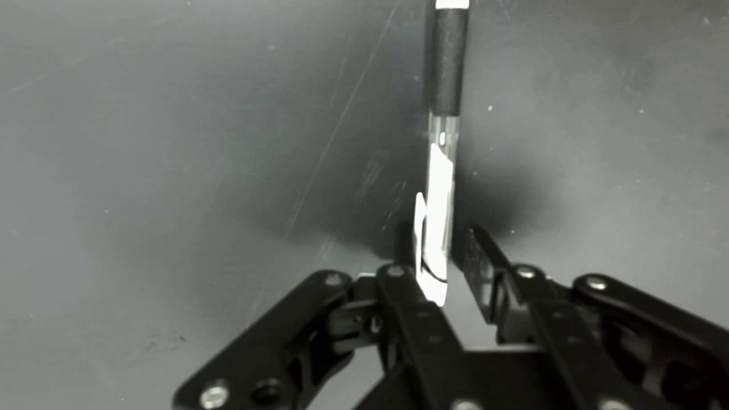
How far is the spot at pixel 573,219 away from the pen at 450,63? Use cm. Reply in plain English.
The straight-line distance between the spot at pixel 573,219 and the pen at 450,63 is 8.3 cm.
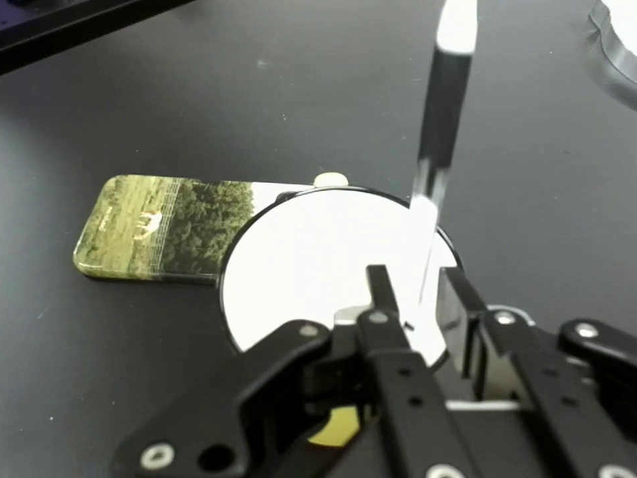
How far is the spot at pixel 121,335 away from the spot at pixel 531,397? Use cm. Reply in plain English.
The straight-line distance between the spot at pixel 121,335 and the spot at pixel 531,397 is 22.6 cm.
